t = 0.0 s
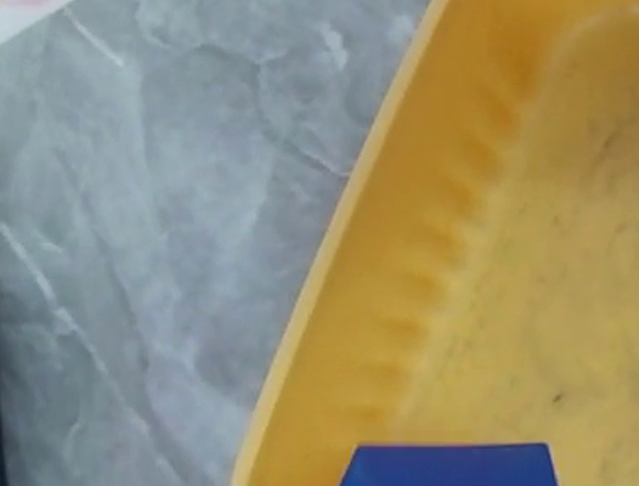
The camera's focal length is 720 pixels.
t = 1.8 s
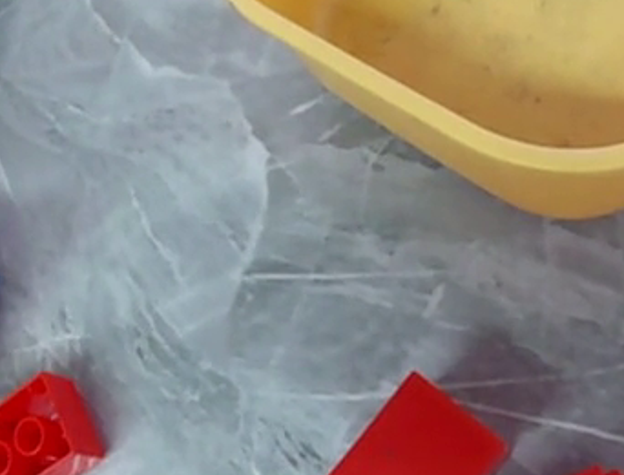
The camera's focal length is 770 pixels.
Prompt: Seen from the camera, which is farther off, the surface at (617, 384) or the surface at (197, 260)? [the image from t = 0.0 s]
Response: That's the surface at (197, 260).

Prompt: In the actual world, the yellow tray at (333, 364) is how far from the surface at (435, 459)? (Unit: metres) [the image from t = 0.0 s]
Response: I get 0.100 m.

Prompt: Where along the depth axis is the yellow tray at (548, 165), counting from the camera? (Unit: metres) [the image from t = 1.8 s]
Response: Around 0.170 m.

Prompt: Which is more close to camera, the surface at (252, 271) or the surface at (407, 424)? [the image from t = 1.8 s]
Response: The surface at (407, 424), by the look of it.

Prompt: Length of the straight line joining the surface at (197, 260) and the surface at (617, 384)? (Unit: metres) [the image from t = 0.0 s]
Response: approx 0.180 m

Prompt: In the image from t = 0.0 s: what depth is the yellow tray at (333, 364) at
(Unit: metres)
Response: I'd say 0.207 m.

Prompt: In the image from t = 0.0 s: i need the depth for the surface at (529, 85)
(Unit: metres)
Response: Roughly 0.228 m.

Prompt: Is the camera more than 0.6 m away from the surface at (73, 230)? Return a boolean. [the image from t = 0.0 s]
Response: false

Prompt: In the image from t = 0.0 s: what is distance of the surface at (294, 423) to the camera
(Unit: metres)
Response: 0.203 m, roughly.

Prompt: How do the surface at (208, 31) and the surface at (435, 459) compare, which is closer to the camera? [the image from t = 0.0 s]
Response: Going with the surface at (435, 459).

